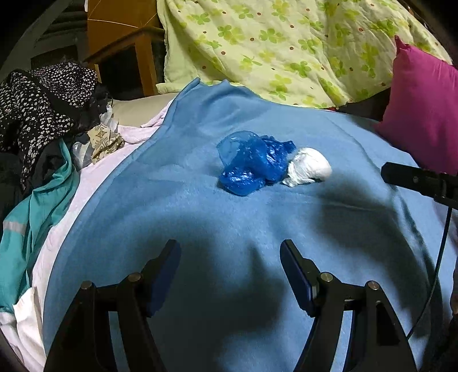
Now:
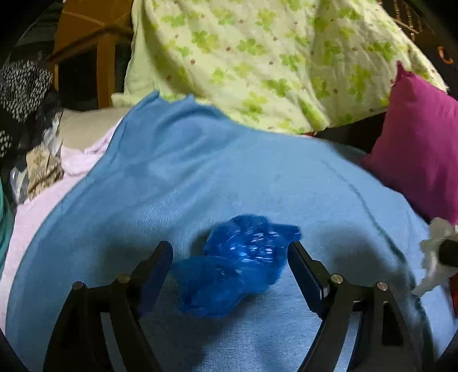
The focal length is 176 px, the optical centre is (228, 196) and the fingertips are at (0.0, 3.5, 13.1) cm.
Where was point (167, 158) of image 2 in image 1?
[212, 125]
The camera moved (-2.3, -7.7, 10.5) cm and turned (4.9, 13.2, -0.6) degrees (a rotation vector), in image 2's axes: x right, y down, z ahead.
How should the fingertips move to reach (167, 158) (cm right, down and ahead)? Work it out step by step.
In image 1: (212, 125)
Lens distortion: too large to triangulate
Depth by eye ≈ 30.6 cm
Right of the camera ≈ -11.3 cm
Down from the camera ≈ -7.0 cm
Offset = (right, down, depth) - fingertips = (-11.3, -7.0, 30.6) - (0.0, 3.5, 13.1) = (-11.3, -10.5, 17.5) cm
Between the fingers? no
